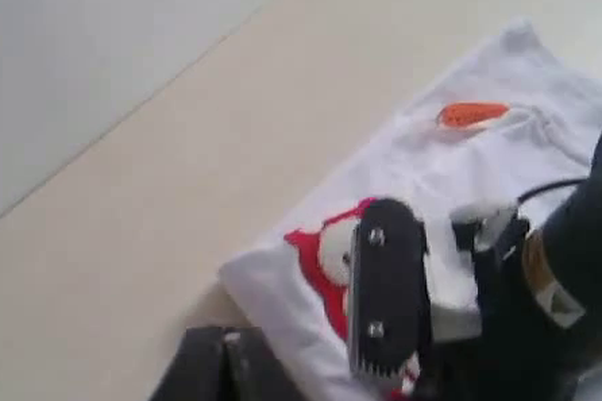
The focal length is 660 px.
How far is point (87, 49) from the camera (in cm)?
49.2
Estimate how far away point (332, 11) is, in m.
0.624
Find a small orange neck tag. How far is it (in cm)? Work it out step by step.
Location: (473, 115)
Edge pixels: (439, 115), (502, 115)
Size in pixels = 502 - 439 = 63 px
Physical size ~ 4.7 cm
Depth = focal length * physical size / size in pixels = 660 * 4.7 / 63 = 49.2 cm
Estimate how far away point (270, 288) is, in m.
0.437
